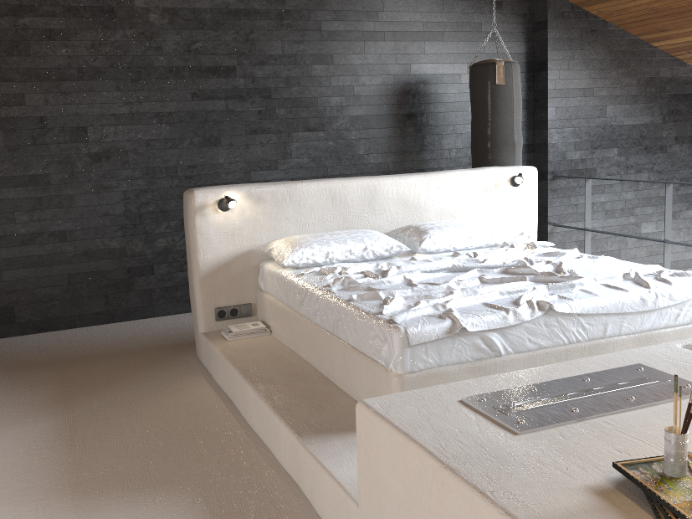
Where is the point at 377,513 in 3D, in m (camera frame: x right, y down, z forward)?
(0.10, 0.78, 2.31)

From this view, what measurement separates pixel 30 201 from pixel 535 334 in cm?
397

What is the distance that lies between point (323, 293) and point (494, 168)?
2.20 meters

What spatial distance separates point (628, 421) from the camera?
6.99 feet

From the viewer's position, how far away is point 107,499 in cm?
298

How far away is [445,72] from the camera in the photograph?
6834 millimetres

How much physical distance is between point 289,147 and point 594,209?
3.22m

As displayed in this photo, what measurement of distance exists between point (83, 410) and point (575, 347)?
256 centimetres

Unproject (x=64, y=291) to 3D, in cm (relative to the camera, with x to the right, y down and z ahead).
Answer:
(-219, 25, 569)

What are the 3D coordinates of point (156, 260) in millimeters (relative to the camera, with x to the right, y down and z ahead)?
(-1533, 10, 5958)

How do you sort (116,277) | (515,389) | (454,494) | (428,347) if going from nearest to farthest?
(454,494)
(515,389)
(428,347)
(116,277)

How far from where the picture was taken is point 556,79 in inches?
279

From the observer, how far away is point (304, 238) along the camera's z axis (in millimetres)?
4542

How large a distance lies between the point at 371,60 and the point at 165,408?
3786 millimetres

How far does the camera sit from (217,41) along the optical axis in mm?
5920

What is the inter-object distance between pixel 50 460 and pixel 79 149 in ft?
9.60

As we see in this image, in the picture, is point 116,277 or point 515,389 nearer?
point 515,389

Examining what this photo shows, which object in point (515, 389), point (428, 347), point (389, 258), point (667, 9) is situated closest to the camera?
point (515, 389)

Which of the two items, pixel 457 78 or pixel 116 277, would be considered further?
pixel 457 78

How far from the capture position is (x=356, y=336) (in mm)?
3383

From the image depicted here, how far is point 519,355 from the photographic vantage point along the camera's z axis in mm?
3254

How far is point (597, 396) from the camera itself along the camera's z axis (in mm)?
2309

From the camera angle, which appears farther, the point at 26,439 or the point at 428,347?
the point at 26,439
